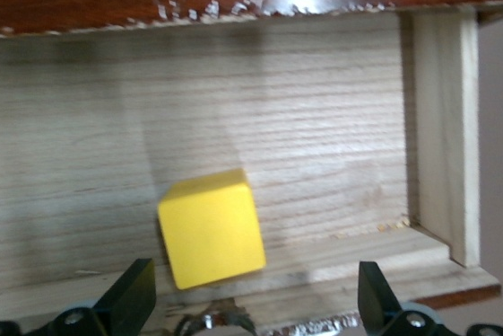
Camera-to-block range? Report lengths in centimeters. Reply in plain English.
Maybe 18.4 centimetres.
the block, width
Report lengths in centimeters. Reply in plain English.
Around 5.1 centimetres, I'd say.
